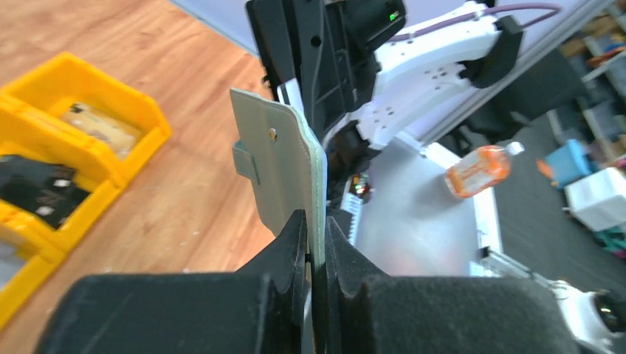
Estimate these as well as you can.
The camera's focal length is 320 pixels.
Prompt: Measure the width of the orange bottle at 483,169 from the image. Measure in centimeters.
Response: Just about 10.3 centimeters.

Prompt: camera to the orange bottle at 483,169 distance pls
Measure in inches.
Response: About 32.4 inches.

